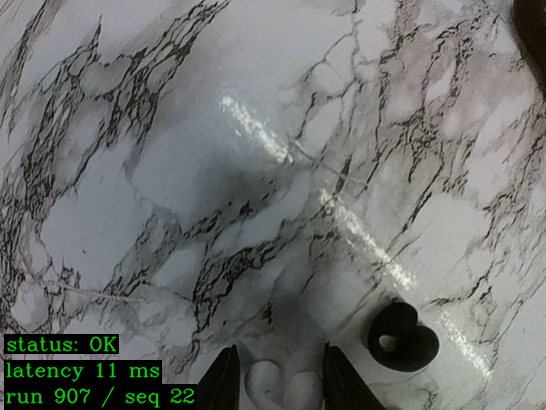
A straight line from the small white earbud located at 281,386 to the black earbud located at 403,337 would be 4.9 cm long.
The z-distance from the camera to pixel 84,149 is 9.3 cm.
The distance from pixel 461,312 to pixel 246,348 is 8.3 cm.
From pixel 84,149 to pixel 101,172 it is 1.3 cm.
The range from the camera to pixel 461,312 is 9.1 cm.
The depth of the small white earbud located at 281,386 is 9.7 cm.
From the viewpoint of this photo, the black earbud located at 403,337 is 8.6 cm away.
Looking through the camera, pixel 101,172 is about 9.3 cm away.
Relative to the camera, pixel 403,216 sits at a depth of 8.9 cm.
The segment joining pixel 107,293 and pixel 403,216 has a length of 11.3 cm.
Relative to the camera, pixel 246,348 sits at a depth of 9.6 cm.
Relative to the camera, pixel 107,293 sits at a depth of 9.7 cm.
